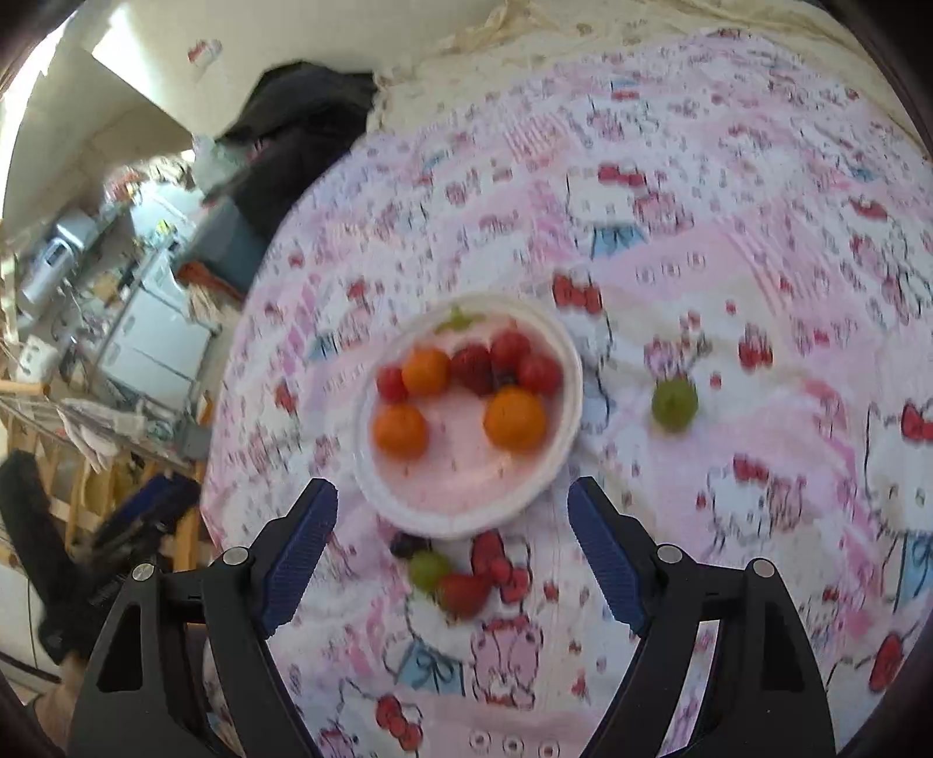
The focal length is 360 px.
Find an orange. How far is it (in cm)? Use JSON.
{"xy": [516, 419], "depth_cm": 22.8}
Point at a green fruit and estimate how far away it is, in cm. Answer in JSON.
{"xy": [675, 401], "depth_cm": 18.1}
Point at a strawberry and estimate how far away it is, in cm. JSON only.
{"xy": [461, 596], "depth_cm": 19.2}
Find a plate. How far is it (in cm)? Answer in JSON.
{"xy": [465, 488], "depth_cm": 25.8}
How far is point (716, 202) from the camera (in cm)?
21.1
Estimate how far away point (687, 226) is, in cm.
22.1
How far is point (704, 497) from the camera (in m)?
0.15
